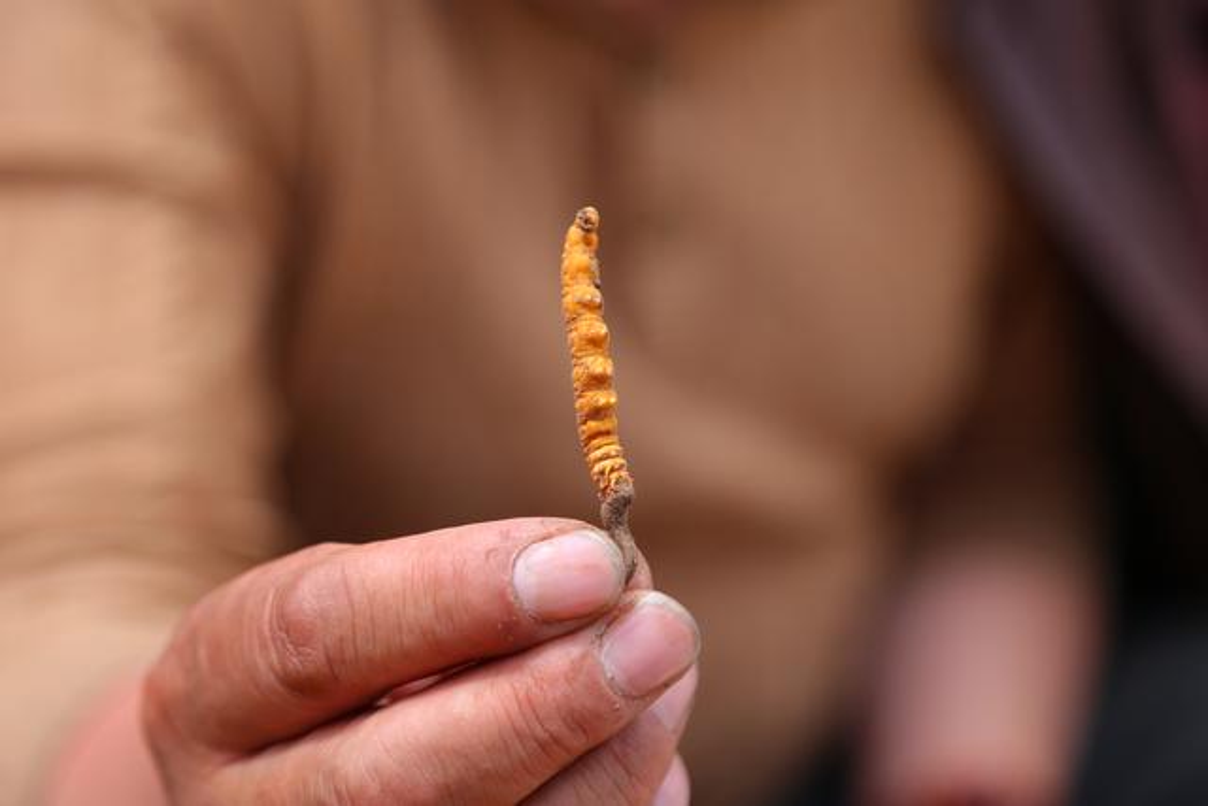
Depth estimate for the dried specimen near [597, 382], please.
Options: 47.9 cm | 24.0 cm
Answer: 24.0 cm
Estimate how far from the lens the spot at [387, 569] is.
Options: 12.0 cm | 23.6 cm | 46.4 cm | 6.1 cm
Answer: 23.6 cm
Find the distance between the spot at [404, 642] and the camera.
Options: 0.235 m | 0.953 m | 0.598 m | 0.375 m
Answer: 0.235 m
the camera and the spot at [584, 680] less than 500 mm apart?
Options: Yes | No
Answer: Yes
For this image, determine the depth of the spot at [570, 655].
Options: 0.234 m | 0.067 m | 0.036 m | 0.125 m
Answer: 0.234 m
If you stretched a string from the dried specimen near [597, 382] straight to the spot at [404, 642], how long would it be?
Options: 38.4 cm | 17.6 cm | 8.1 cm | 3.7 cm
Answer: 3.7 cm
